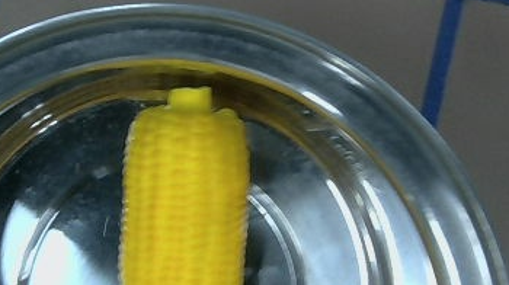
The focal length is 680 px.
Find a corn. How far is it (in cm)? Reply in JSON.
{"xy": [186, 166], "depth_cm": 25.6}
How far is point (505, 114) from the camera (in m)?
0.354
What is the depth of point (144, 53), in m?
0.226
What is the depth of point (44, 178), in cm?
30.5
